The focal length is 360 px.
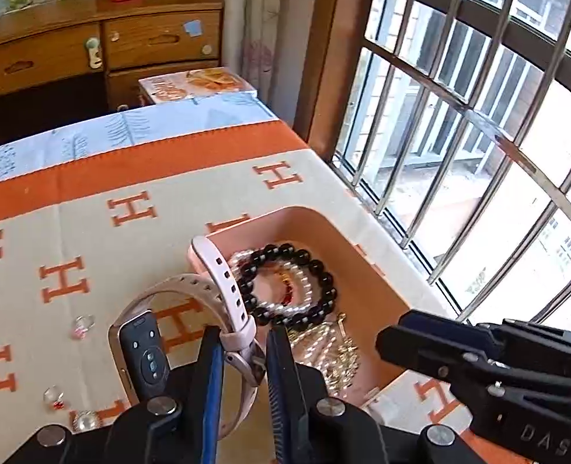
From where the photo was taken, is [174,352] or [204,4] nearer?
[174,352]

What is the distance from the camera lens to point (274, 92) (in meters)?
1.078

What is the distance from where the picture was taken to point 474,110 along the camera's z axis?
0.577 meters

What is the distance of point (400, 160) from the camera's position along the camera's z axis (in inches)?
31.45

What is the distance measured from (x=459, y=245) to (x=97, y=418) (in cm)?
69.8

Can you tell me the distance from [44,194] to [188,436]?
39.1 cm

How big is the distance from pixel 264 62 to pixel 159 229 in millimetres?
837

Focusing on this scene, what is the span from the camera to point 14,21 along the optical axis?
72.9cm

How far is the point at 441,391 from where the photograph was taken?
0.269 m

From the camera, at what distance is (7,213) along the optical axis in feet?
1.042

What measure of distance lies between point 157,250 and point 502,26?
2.125ft

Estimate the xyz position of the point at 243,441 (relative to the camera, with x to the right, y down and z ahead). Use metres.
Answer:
(-0.026, 0.147, 0.221)

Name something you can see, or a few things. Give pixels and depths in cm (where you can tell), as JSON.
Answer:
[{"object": "pink smartwatch", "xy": [142, 353]}, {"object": "pink tray", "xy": [360, 263], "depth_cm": 29.9}]

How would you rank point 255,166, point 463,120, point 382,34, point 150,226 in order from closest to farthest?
point 150,226 < point 255,166 < point 463,120 < point 382,34

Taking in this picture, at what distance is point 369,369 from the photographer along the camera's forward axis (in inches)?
10.69

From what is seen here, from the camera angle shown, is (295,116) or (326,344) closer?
(326,344)

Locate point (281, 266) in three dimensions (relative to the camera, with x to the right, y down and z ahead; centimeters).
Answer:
(-0.3, 3.1, 32.4)

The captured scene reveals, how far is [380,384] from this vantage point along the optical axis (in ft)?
0.863
